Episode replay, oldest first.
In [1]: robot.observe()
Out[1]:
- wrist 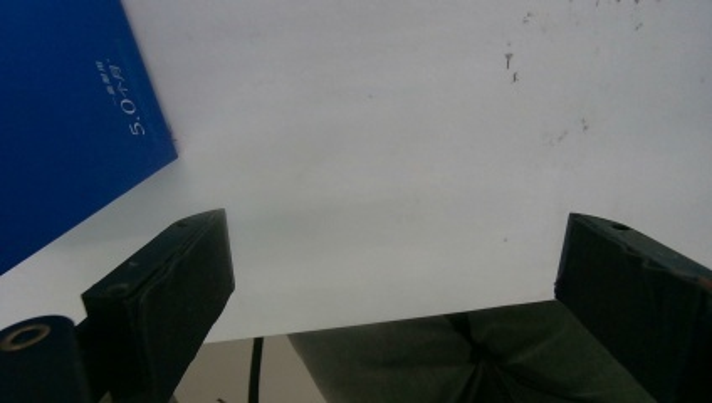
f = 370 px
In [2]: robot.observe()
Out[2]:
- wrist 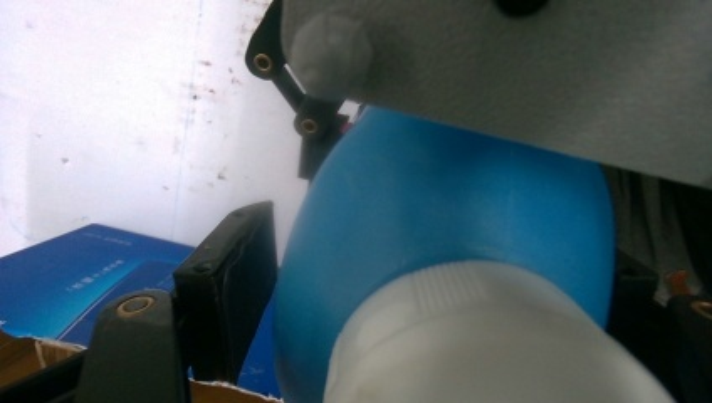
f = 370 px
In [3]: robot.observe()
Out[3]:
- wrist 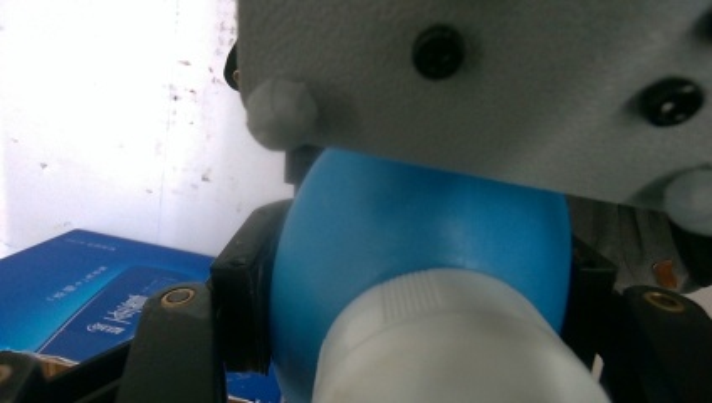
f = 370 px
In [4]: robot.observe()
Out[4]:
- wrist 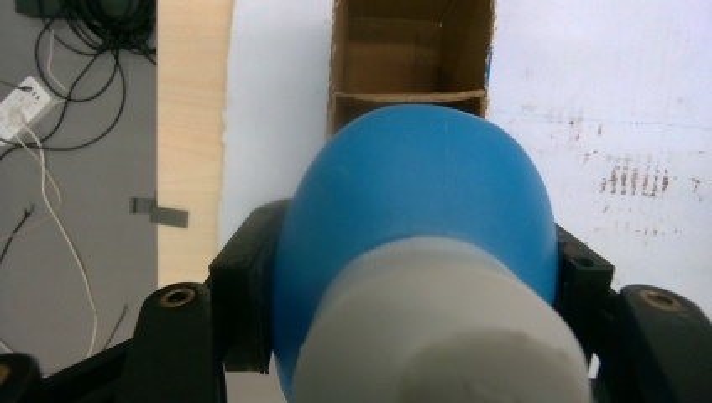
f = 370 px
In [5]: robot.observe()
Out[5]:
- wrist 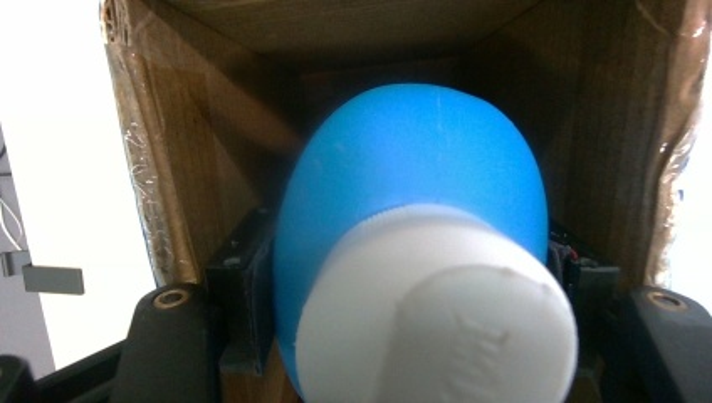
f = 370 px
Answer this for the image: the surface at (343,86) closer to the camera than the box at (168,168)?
No.

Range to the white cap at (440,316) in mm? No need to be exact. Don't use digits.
Fifty millimetres.

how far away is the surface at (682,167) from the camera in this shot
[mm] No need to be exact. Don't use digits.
Fifty-eight millimetres.

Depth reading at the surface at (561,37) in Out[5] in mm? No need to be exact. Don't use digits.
Eighty millimetres.

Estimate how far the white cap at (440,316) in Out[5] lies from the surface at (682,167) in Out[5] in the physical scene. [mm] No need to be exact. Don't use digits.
Forty-seven millimetres.

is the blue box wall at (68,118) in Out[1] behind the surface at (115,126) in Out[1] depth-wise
No.

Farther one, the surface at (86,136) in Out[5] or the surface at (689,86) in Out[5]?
The surface at (86,136) in Out[5].

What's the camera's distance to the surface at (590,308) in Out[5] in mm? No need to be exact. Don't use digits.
Sixty-nine millimetres.

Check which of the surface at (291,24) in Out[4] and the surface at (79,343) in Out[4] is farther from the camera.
The surface at (79,343) in Out[4].

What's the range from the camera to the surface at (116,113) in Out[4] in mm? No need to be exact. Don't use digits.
One thousand seventy-six millimetres.

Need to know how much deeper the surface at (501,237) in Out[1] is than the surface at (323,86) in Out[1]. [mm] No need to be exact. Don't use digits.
Forty-two millimetres.

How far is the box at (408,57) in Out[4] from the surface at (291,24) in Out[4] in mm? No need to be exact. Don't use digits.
One hundred thirty-one millimetres.

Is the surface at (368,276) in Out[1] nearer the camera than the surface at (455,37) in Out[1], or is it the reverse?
The surface at (455,37) in Out[1].

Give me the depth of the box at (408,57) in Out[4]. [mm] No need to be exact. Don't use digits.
Three hundred eighty-two millimetres.

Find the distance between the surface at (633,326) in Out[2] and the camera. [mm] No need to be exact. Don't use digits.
Seventy-seven millimetres.

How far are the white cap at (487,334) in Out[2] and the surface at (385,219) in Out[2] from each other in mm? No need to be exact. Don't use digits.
Twenty-nine millimetres.

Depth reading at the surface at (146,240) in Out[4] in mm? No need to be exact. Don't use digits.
One thousand one hundred thirty-four millimetres.

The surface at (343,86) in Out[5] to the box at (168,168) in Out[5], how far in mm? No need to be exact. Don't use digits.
One hundred sixty-two millimetres.

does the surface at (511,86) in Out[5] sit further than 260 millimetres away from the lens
No.

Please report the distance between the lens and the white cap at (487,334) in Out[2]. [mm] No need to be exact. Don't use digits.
Fifty millimetres.

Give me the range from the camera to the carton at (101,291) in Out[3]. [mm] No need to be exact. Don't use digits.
Two hundred eighty millimetres.

